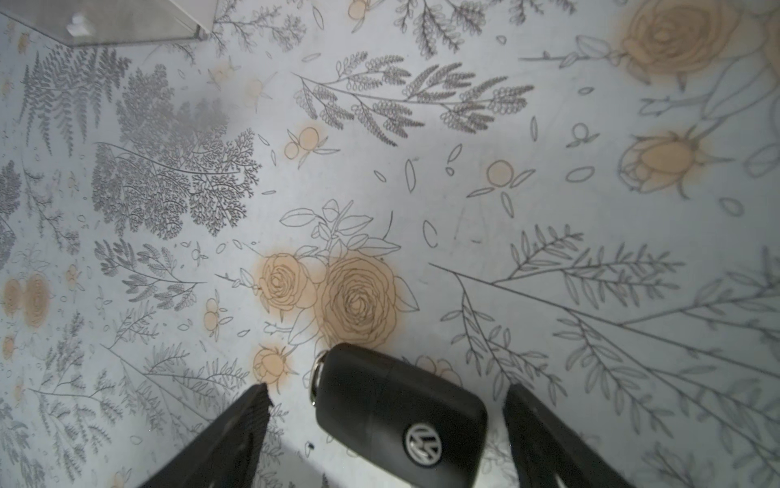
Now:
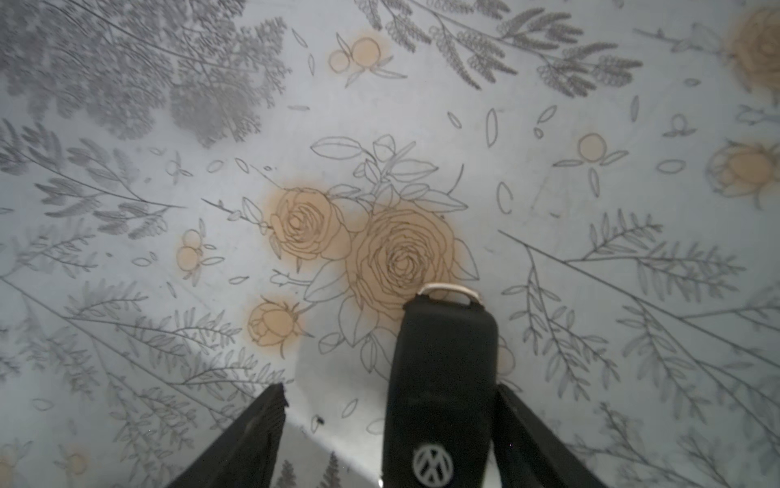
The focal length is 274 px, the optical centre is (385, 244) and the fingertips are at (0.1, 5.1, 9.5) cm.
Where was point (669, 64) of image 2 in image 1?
[559, 80]
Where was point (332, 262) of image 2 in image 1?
[304, 310]
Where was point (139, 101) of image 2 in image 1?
[173, 210]
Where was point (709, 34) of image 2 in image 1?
[594, 41]
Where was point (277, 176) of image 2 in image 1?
[260, 248]
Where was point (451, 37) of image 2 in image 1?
[368, 109]
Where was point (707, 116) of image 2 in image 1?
[608, 118]
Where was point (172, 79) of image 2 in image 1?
[189, 190]
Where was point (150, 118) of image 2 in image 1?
[180, 221]
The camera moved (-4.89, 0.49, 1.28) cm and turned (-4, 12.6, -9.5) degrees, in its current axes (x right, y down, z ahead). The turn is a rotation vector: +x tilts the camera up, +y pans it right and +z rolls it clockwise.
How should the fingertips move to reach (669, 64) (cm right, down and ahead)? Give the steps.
In image 1: (559, 80)
Lens distortion: small
With the camera's turn undone = (559, 80) rotated by (4, -12.6, 9.5) degrees = (512, 98)
Shift in x = 512 − 669 = -157 px
Pixels from centre = 512 − 385 = 127 px
Depth = (focal length × move right − pixels from centre × move ahead) / shift = (274 × (-4.89) − 127 × 1.28) / (-157) = (-1339.86 − 162.56) / (-157) = -1502.42 / (-157) = 9.6 cm
Right of the camera ≈ 10.0 cm
Down from the camera ≈ -5.9 cm
From the fingertips = (right, down, depth) − fingertips = (10.0, -5.9, 9.6) − (0.1, 5.1, 9.5) = (9.9, -11.0, 0.1) cm
Between the fingers? no
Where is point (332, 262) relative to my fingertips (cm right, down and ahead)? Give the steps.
In image 1: (304, 310)
Lens distortion: small
With the camera's turn undone = (304, 310) rotated by (4, -12.6, 9.5) degrees = (225, 275)
Shift in x = 225 − 332 = -107 px
Pixels from centre = 225 − 385 = -160 px
Depth = (focal length × move right − pixels from centre × move ahead) / shift = (274 × (-4.89) − (-160) × 1.28) / (-107) = (-1339.86 − (-204.8)) / (-107) = -1135.06 / (-107) = 10.6 cm
Right of the camera = (x − centre x) × depth / focal length = (332 − 385) × 10.6 / 274 = -2.1 cm
Down from the camera = (y − centre y) × depth / focal length = (262 − 244) × 10.6 / 274 = 0.7 cm
From the fingertips = (right, down, depth) − fingertips = (-2.1, 0.7, 10.6) − (0.1, 5.1, 9.5) = (-2.2, -4.4, 1.1) cm
Between the fingers? no
